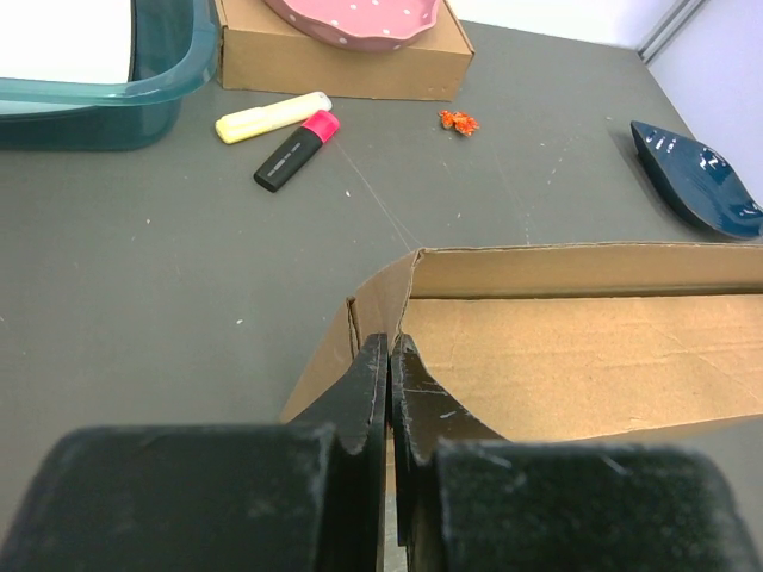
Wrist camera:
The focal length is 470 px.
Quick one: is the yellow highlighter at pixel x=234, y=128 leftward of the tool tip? Yes
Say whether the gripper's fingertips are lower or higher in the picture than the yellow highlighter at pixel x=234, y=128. Lower
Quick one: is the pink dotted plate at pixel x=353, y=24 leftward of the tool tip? Yes
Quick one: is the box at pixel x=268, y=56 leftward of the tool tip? Yes
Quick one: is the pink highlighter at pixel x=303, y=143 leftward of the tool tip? Yes
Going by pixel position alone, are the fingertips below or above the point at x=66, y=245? Below
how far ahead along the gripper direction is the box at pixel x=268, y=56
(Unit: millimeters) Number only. 352
